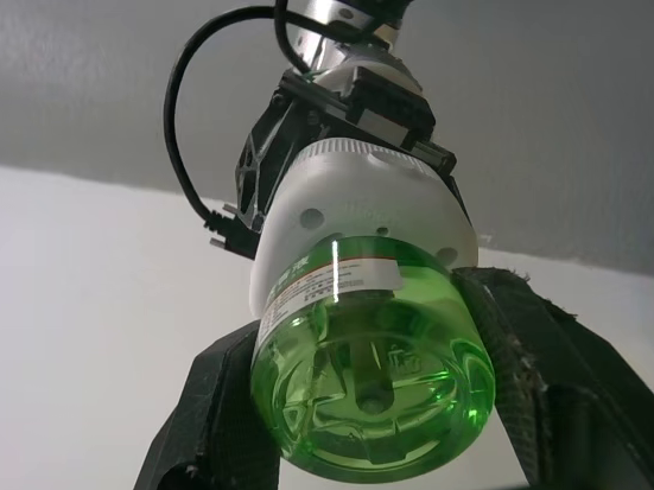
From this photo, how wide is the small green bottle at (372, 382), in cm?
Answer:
I'd say 4.0 centimetres.
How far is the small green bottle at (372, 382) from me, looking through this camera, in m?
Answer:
Approximately 0.081 metres.
